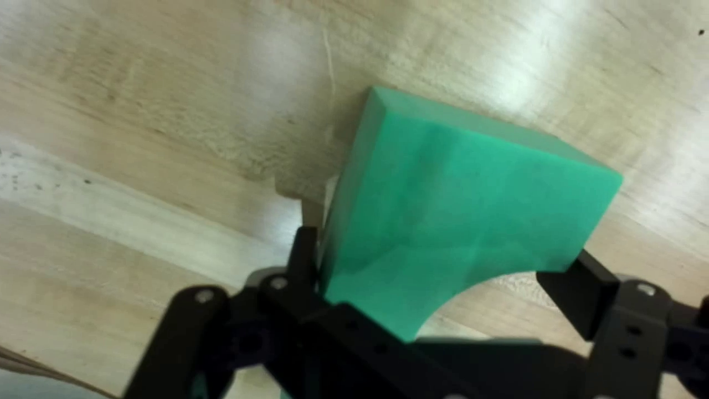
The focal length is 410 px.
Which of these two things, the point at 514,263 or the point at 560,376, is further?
the point at 514,263

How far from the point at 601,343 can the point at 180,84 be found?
14.2 centimetres

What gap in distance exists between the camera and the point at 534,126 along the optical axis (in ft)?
0.495

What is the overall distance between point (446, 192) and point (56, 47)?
5.22 inches

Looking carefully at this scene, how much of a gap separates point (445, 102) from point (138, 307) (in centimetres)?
15.5

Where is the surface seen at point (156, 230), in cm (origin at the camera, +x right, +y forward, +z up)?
(-7.9, 16.2, -1.2)

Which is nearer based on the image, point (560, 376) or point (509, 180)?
point (560, 376)

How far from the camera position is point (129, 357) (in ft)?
0.624

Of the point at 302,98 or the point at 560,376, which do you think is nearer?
the point at 560,376

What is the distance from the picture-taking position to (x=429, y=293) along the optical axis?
0.454ft

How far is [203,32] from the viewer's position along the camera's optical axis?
132mm

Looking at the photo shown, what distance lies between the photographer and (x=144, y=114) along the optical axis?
0.142 m

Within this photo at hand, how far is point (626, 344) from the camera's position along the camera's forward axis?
0.285 ft

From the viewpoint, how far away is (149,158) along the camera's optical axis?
149 mm

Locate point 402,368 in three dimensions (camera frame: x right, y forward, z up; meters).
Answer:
(0.009, 0.076, -0.032)

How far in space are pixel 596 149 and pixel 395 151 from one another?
94 mm

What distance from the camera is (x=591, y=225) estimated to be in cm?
13.0

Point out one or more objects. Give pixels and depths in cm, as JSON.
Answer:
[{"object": "green block", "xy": [459, 193], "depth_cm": 12.0}, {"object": "wooden table", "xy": [166, 100], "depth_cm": 14.0}]
